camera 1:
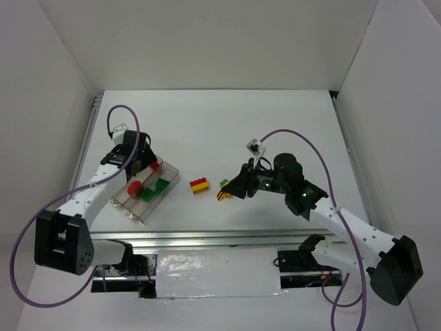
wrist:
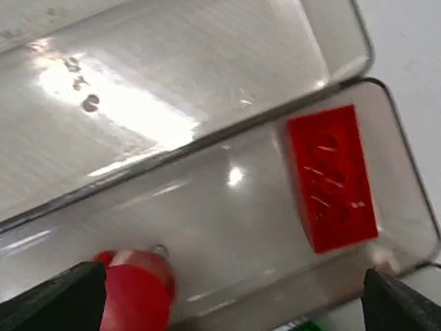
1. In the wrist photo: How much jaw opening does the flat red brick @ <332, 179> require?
around 35 mm
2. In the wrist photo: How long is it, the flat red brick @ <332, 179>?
around 64 mm
